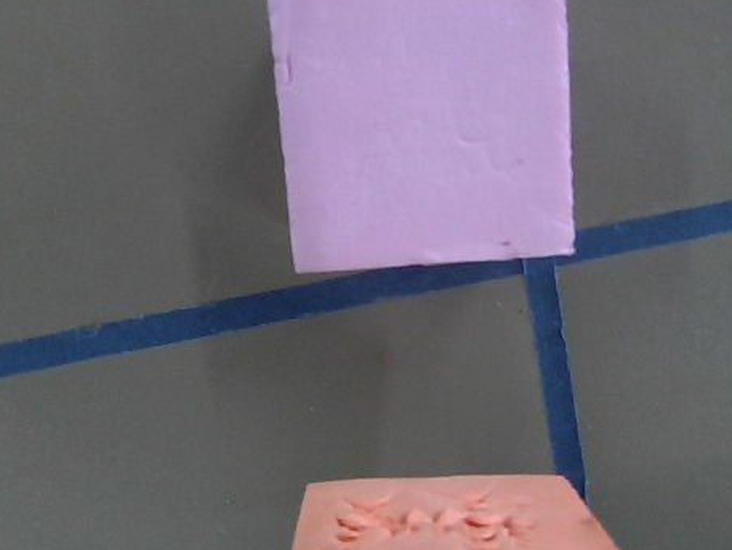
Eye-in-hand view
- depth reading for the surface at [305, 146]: 15.7 cm
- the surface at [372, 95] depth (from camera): 15.6 cm
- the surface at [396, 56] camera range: 15.4 cm
